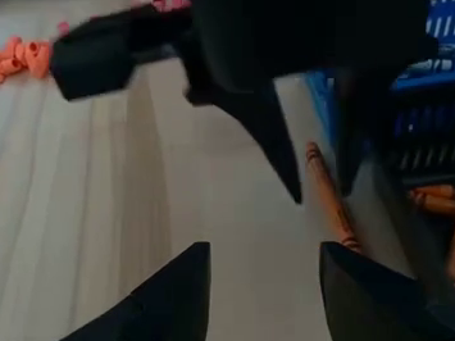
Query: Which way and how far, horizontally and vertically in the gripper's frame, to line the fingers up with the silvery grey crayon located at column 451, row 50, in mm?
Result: 130 mm to the right and 49 mm up
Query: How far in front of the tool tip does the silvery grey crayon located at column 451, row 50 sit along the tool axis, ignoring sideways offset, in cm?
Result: 18.8 cm
